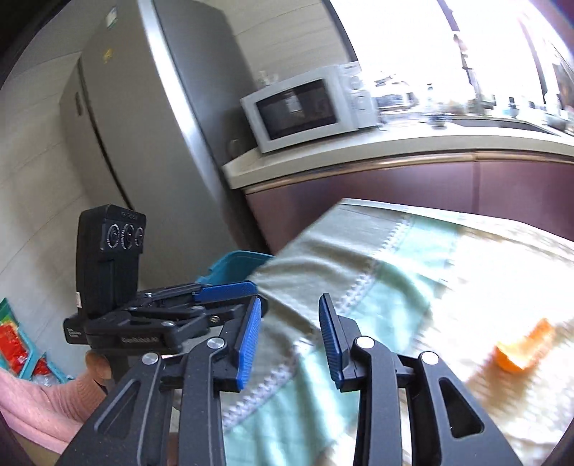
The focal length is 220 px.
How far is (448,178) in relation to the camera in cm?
46.6

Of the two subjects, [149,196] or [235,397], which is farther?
[149,196]

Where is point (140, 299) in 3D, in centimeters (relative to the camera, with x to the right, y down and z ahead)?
(-13.0, 4.5, 15.7)

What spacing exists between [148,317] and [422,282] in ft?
0.874

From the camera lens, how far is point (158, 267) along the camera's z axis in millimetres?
1008

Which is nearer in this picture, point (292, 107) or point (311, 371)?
point (311, 371)

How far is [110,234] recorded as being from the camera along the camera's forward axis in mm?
125

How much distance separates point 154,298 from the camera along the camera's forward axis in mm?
164

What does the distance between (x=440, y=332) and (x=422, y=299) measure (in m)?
0.045

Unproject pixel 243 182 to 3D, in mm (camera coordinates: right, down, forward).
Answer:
(-146, -207, 673)

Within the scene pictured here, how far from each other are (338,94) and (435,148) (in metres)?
0.353

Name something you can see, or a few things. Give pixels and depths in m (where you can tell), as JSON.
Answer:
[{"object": "orange scrap", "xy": [523, 350]}, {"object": "tall grey fridge", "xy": [143, 125], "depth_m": 0.523}]

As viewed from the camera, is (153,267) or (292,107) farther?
(153,267)

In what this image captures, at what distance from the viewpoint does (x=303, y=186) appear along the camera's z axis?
24.54 inches

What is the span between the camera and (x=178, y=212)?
28.25 inches

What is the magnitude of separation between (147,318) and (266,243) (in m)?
0.764

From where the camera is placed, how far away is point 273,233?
76.9cm

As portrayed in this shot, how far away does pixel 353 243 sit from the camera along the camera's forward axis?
0.324 m
